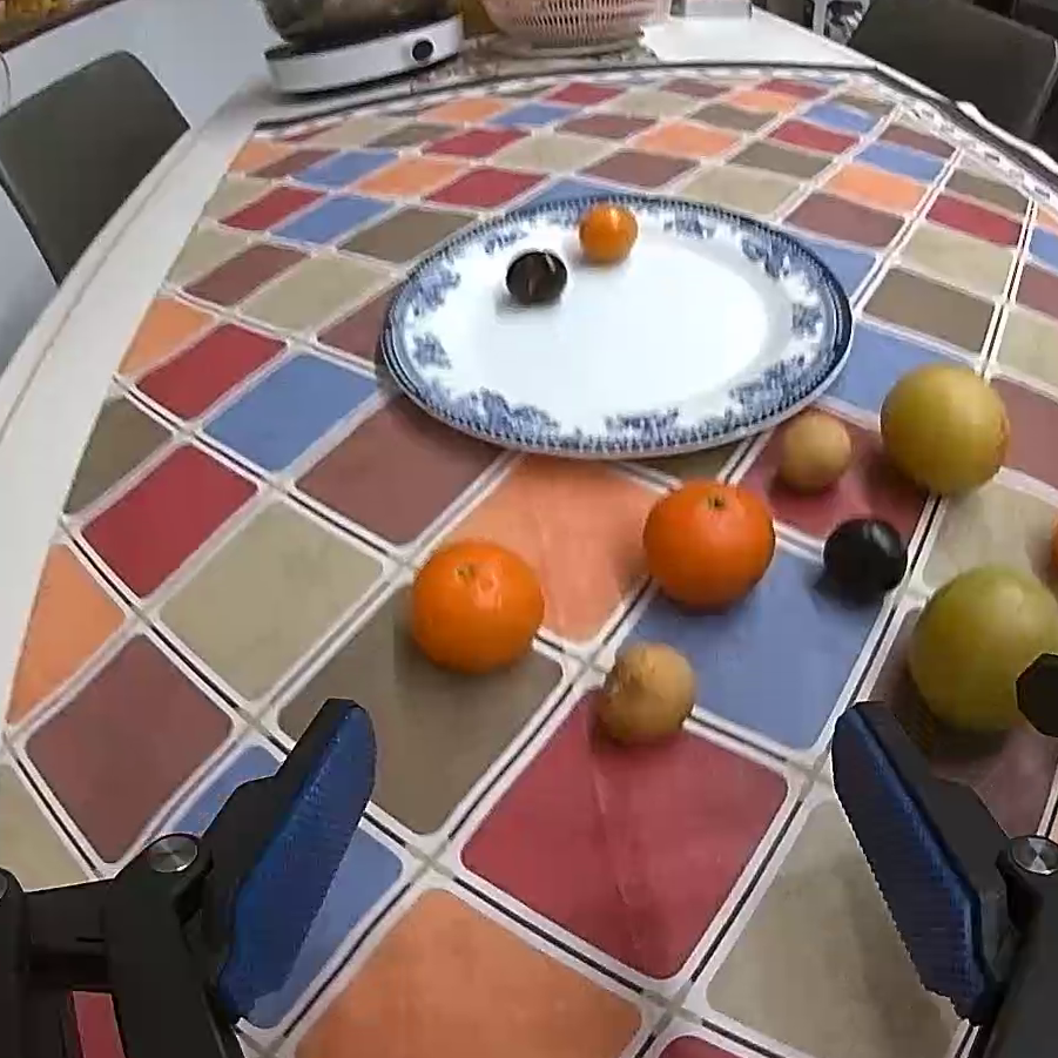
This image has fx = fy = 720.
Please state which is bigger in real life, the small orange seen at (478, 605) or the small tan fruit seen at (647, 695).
the small orange
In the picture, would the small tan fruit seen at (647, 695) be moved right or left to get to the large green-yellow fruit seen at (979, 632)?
right
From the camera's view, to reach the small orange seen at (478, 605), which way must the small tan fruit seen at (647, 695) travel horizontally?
left
